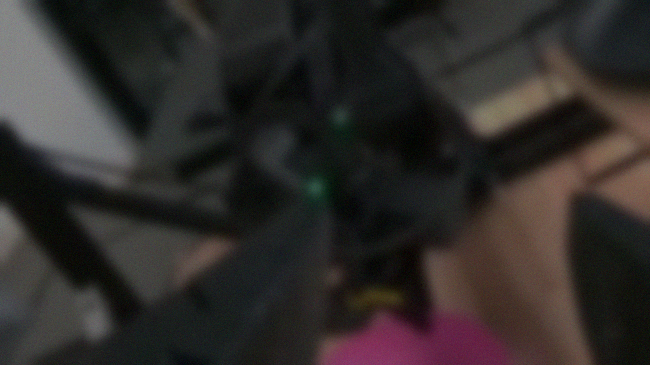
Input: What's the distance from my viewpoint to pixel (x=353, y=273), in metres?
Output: 0.495 meters
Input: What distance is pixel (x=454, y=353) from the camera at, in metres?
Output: 0.560 meters
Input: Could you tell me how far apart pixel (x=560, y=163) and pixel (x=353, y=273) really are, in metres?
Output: 0.314 meters
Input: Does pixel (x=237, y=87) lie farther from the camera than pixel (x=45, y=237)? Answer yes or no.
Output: No
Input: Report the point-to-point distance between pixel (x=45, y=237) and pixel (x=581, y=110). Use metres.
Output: 0.574 meters
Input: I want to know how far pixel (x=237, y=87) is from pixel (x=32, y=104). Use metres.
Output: 3.216 meters
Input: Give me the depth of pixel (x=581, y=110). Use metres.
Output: 0.728 meters
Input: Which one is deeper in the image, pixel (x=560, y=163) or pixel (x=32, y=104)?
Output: Pixel (x=32, y=104)
